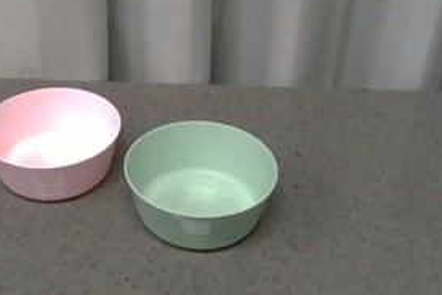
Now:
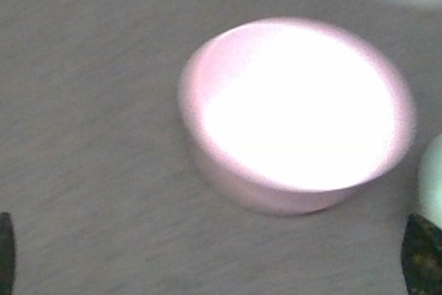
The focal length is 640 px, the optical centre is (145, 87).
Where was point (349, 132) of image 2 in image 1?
[96, 145]
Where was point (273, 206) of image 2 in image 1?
[37, 187]
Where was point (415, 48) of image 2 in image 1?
[163, 105]
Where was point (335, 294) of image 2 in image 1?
[78, 235]
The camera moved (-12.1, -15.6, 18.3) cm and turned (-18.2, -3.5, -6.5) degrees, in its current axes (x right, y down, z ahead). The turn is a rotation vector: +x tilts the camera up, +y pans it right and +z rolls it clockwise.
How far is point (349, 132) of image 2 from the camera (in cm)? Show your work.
Same point in image 1: (96, 145)
Lens distortion: small
With the camera's turn undone = (96, 145) rotated by (18.2, 3.5, 6.5) degrees = (140, -64)
Disparity in x = 140 - 349 = -209 px
Pixels from centre = 140 - 145 = -5 px
Depth = (focal length · move right - pixels from centre · move ahead) / disparity = (640 · (-12.1) - (-5) · 18.3) / (-209) = (-7744 - (-91.5)) / (-209) = -7652.5 / (-209) = 36.6 cm
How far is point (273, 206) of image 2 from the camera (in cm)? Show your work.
Same point in image 1: (37, 187)
Lens distortion: small
With the camera's turn undone = (37, 187) rotated by (18.2, 3.5, 6.5) degrees = (78, -28)
Disparity in y = -28 - 206 = -234 px
Pixels from centre = -28 - 87 = -115 px
Depth = (focal length · move down - pixels from centre · move ahead) / disparity = (640 · (-15.6) - (-115) · 18.3) / (-234) = (-9984 - (-2104.5)) / (-234) = -7879.5 / (-234) = 33.7 cm
